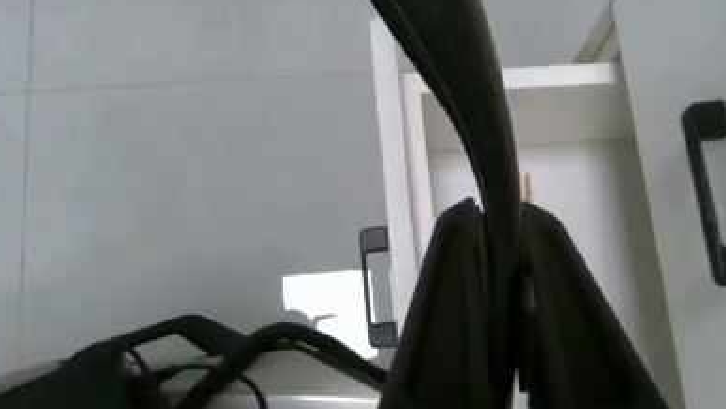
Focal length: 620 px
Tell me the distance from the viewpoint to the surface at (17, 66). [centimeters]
~112.1 cm
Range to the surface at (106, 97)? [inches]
~42.7 in
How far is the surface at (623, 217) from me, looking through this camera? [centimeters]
~56.5 cm
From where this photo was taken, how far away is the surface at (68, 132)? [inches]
~42.3 in
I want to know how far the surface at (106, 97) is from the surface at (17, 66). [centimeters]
~16.6 cm
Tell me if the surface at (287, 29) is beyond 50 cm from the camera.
yep
